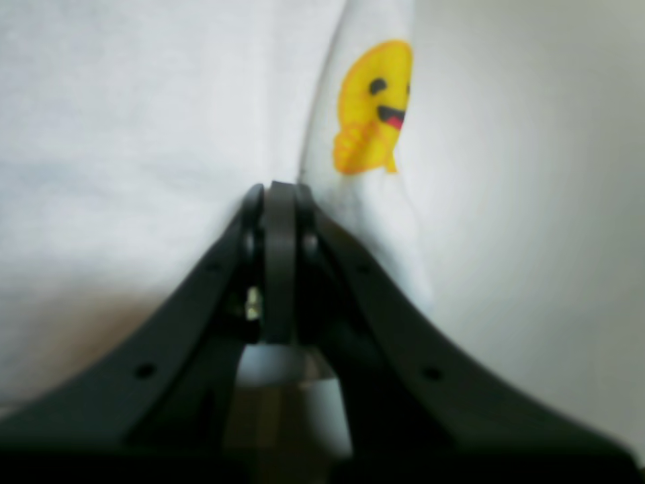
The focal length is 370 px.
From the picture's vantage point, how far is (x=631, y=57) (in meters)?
0.136

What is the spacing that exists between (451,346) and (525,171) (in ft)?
0.299

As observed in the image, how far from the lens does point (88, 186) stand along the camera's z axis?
0.350 ft

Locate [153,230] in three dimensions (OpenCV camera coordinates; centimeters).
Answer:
(-5.3, -0.3, 11.1)

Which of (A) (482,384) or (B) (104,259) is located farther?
(B) (104,259)

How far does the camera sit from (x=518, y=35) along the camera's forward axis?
0.129m

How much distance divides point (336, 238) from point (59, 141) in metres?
0.089

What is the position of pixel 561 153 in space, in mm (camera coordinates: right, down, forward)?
(81, -30, 133)

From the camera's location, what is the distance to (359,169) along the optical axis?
0.369ft

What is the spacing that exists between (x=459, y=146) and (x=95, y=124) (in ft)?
0.386

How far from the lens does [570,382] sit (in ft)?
0.451

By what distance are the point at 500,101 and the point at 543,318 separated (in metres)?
0.076

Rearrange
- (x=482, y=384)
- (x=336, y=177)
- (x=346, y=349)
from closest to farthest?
(x=482, y=384)
(x=346, y=349)
(x=336, y=177)

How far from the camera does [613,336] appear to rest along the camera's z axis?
13.9cm

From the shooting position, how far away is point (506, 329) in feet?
0.438

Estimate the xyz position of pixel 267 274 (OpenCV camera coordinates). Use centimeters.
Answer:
(-1.4, 0.8, 9.0)

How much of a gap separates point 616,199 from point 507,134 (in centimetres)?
4.6

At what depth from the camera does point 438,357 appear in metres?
0.063

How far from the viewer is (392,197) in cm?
11.3

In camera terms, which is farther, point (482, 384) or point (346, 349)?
point (346, 349)

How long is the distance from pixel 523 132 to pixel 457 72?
30mm

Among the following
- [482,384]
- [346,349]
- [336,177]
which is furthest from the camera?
[336,177]

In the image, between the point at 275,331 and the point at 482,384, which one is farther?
the point at 275,331
